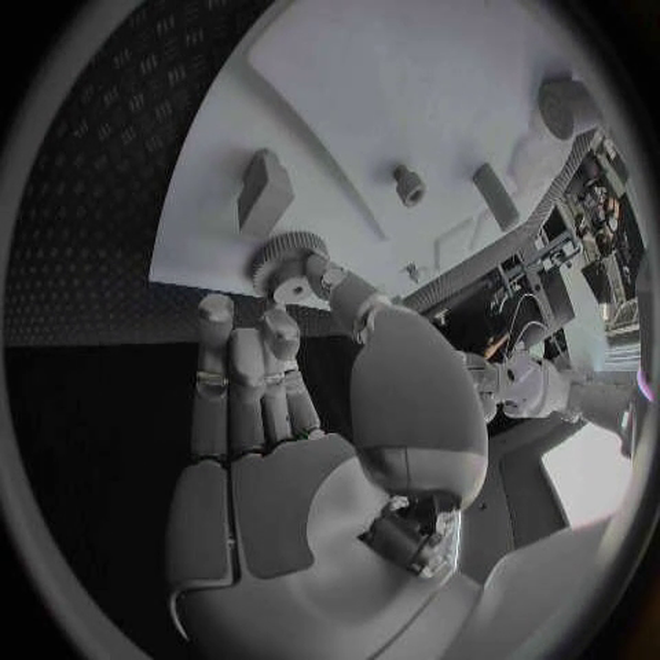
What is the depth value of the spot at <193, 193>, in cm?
6 cm
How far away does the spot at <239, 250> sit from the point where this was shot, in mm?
105 mm
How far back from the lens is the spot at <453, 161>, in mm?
74 mm
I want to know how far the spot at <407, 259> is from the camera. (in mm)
202 mm
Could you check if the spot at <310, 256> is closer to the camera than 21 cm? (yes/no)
yes
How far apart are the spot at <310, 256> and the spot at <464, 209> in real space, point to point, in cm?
15 cm
